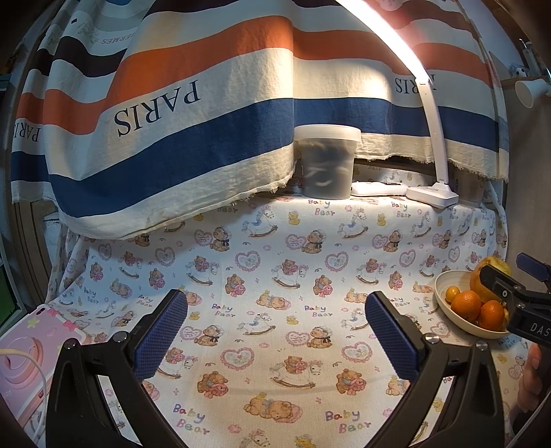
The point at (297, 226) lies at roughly 11 in from the camera.
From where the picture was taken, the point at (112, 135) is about 8 in away.
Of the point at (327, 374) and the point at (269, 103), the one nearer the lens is the point at (327, 374).
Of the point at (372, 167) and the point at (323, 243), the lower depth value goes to the point at (323, 243).
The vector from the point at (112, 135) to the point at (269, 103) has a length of 8 in.
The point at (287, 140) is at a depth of 10 in.
